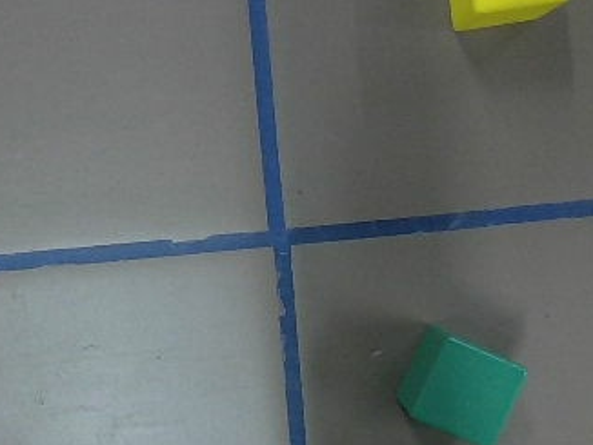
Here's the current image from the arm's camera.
Question: How far away from the viewer does the point at column 248, row 307 sit? Answer in inches. Just the number.
Answer: 19.5

Question: The point at column 62, row 37 to the point at column 470, row 8, how far? Answer in inches. Just the number.
Answer: 8.8

Question: Next, the distance between the point at column 248, row 307 and the point at column 42, row 287. Answer in inches. Just the number.
Answer: 4.8

